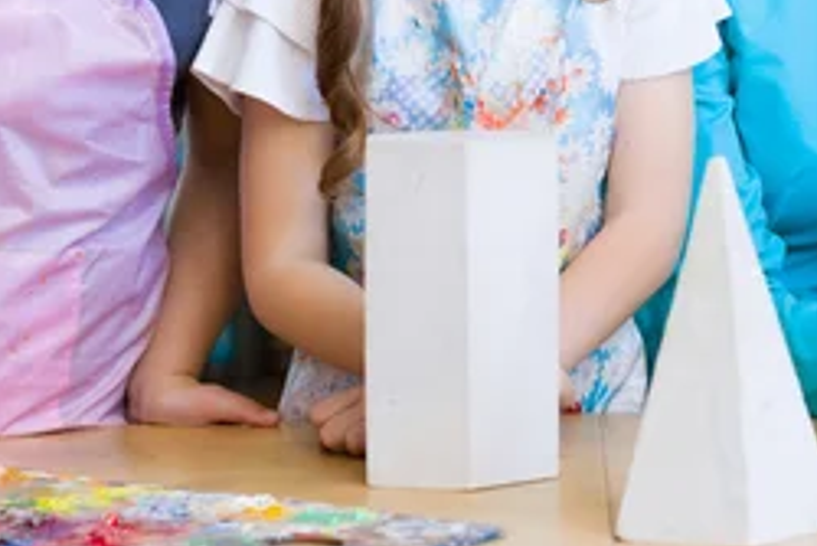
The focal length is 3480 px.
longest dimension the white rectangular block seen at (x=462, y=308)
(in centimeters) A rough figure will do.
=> 19cm
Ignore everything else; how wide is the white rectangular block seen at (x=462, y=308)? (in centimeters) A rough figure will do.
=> 10cm
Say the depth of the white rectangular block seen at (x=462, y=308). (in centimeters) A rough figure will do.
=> 184cm
